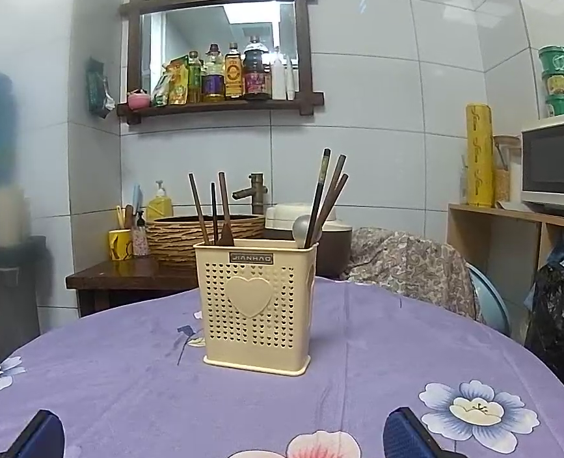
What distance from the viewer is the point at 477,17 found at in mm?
1396

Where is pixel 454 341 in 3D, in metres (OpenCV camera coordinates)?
(0.268, 0.159, 0.554)

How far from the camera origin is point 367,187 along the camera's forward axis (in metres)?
1.495

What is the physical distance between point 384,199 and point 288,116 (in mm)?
471

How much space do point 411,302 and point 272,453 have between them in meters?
0.527

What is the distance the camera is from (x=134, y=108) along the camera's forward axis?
4.538ft

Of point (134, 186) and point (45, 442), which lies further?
point (134, 186)

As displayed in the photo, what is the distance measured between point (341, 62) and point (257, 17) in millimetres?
370

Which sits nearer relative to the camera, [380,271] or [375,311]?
[375,311]

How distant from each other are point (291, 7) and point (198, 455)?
1.588 m

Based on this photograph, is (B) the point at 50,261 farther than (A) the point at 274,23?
No

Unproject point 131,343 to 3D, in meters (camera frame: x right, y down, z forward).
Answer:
(-0.220, 0.165, 0.540)

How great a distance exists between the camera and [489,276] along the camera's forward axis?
57.08 inches

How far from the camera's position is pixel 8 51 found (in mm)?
1052

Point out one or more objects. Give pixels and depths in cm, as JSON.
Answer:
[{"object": "utensil holder", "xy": [257, 305], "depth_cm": 46.2}]

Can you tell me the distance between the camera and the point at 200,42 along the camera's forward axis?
4.799ft

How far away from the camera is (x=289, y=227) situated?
1.014 meters

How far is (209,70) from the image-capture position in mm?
1394
